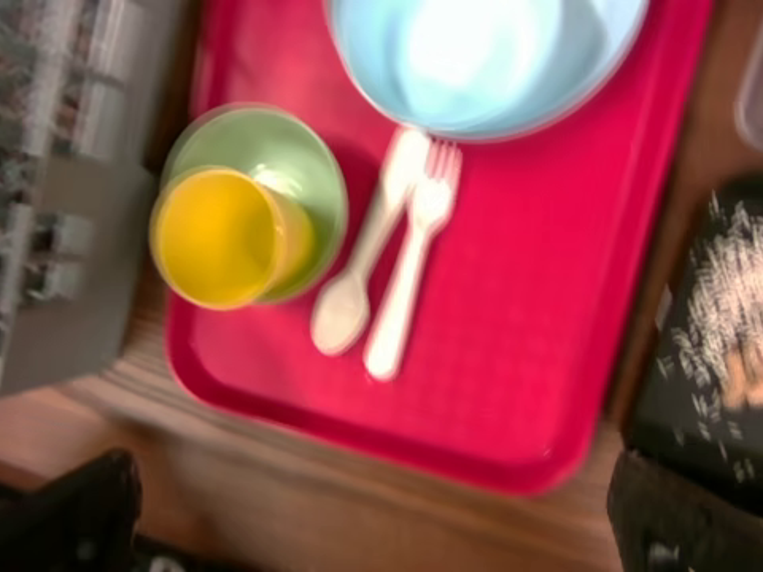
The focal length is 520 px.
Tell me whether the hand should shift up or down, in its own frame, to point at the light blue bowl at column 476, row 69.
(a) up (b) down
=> (a) up
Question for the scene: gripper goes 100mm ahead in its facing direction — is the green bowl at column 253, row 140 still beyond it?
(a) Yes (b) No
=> (a) Yes
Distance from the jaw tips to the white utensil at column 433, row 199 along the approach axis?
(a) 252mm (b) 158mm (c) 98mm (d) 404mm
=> (a) 252mm
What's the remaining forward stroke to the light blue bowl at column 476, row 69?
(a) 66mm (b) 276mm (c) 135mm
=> (b) 276mm
